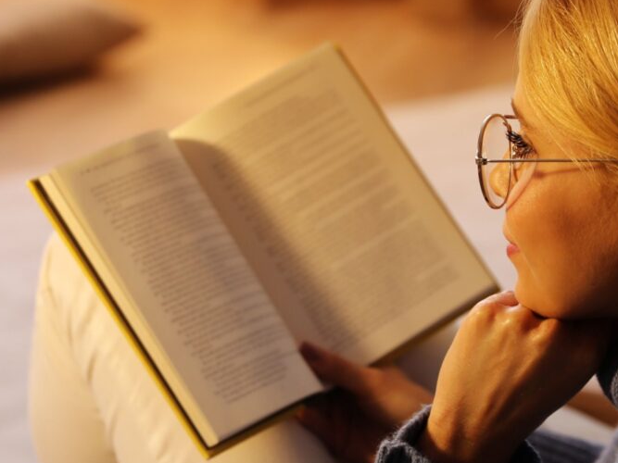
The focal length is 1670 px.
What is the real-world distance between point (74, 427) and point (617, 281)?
544mm

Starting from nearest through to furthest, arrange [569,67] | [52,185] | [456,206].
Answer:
[569,67], [52,185], [456,206]

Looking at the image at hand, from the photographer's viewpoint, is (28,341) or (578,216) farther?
(28,341)

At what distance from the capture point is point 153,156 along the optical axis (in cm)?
130

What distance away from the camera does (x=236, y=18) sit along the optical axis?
439cm

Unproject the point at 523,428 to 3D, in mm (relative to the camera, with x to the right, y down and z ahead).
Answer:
(123, 113, 962)

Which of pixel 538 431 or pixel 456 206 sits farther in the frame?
pixel 456 206

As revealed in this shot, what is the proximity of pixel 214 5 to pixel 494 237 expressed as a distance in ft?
5.96

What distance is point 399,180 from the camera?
4.56ft

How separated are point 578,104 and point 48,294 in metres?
0.57

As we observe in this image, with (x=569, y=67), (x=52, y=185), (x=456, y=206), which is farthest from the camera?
(x=456, y=206)

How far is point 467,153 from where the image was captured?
3.37 metres

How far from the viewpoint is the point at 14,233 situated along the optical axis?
300 cm

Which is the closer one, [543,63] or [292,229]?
[543,63]

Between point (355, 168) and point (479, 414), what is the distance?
1.50ft

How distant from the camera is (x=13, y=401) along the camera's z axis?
7.92 feet

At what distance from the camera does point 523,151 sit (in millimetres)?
939

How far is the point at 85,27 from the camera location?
3839 mm

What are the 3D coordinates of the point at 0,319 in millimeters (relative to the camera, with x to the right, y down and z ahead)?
(-498, 141, 2678)

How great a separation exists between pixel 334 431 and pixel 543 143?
0.45 meters

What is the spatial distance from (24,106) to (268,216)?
2446 millimetres

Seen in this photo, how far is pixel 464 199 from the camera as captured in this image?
311 cm

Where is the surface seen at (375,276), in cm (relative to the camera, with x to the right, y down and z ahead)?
(5, 4, 136)
